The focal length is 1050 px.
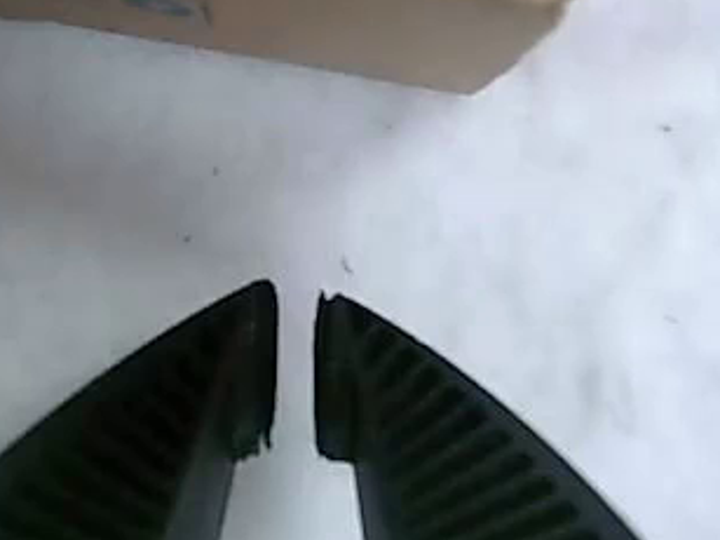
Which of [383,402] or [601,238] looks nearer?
[383,402]

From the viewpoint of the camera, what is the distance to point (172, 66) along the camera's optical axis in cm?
16.2

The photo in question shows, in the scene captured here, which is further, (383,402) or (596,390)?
(596,390)

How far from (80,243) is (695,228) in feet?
0.31

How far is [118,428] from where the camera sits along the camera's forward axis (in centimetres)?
11.2

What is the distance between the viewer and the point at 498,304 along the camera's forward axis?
16.5cm

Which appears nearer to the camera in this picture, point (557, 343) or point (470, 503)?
point (470, 503)

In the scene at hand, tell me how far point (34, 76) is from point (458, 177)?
0.221 feet

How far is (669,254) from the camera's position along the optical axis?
0.545 ft

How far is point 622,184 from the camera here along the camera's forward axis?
0.544 feet

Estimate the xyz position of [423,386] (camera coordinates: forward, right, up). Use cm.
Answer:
(12.1, 0.7, -1.3)

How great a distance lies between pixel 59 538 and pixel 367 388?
3.9 cm

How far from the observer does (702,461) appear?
0.17m

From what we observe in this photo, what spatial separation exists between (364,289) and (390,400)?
46 millimetres

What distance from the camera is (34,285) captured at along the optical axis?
161 millimetres

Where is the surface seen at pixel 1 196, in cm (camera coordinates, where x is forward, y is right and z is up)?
(16.0, -5.5, 1.1)

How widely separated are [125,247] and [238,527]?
0.151ft

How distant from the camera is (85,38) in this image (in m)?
0.16

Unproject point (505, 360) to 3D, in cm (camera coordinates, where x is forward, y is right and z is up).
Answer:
(16.5, 2.3, -1.4)

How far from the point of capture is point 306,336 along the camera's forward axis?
0.16 metres

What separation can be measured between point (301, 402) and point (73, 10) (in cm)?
6.7
